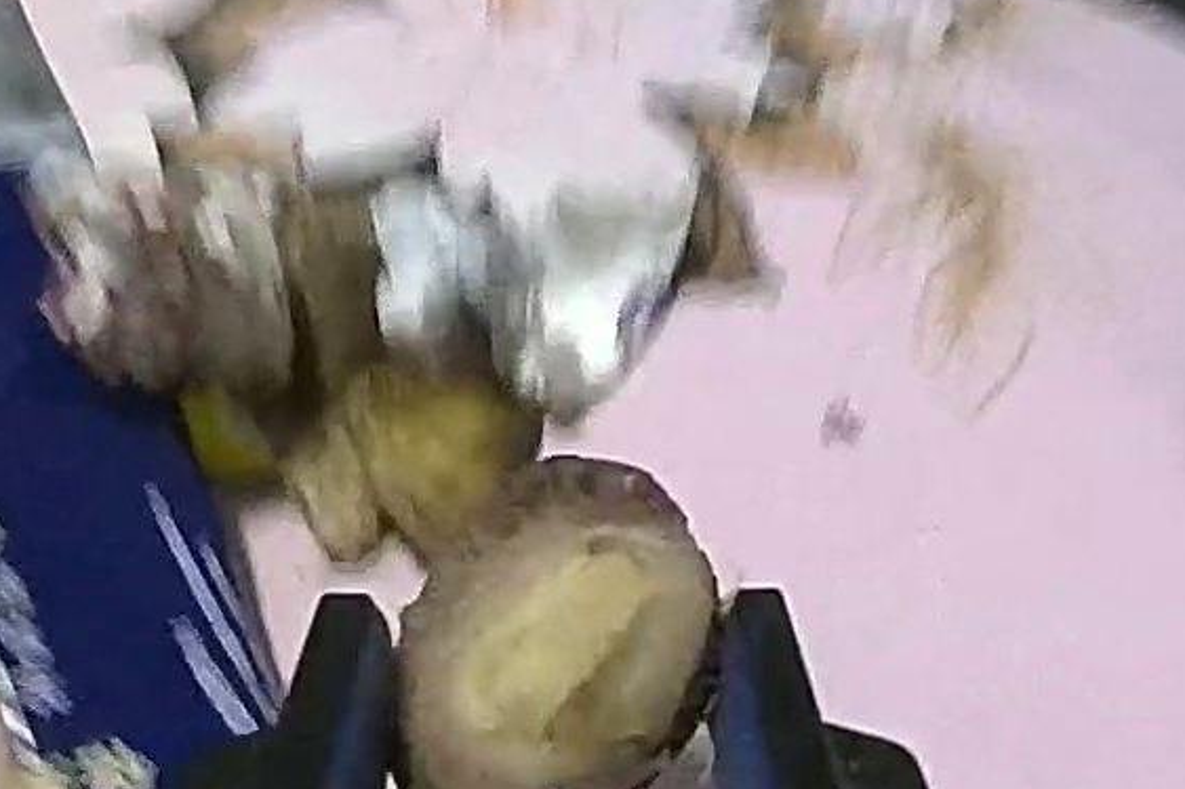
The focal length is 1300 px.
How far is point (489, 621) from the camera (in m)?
0.114
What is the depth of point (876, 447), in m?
0.188
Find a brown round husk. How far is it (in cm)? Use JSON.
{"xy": [552, 676], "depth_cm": 11.1}
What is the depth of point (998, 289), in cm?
20.7
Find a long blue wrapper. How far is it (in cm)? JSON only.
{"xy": [68, 518], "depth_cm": 16.3}
